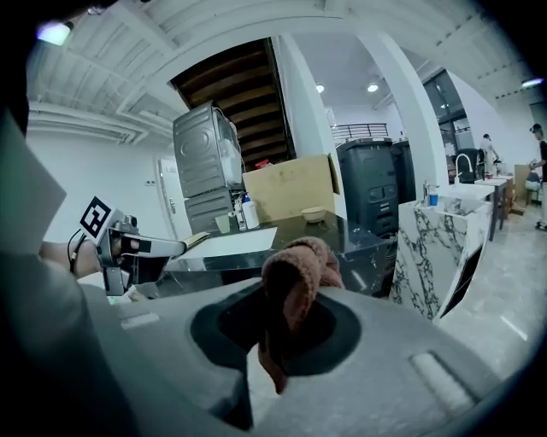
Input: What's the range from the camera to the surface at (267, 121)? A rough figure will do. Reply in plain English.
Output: The distance from the camera to the surface at (267, 121) is 186 centimetres.
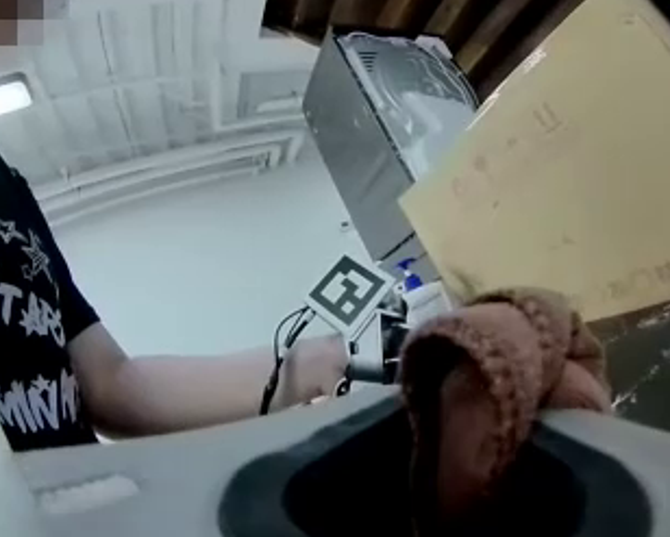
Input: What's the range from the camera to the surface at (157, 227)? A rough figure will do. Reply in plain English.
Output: The distance from the camera to the surface at (157, 227) is 264 centimetres.
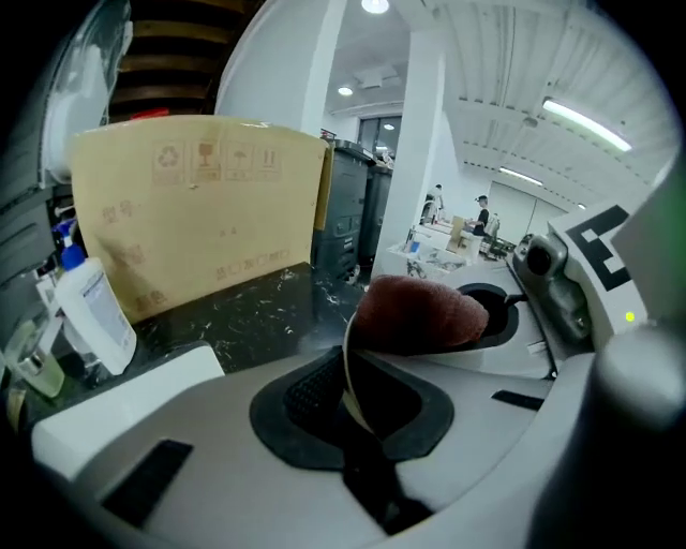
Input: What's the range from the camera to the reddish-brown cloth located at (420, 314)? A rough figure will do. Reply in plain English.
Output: The distance from the camera to the reddish-brown cloth located at (420, 314) is 9 centimetres.
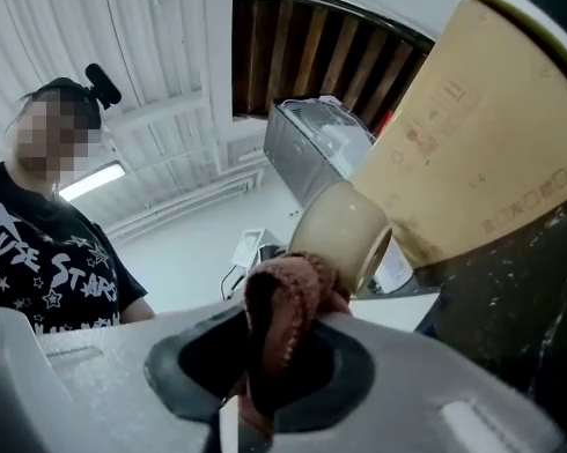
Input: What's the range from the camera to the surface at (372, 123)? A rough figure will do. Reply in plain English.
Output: The distance from the camera to the surface at (372, 123) is 179 centimetres.
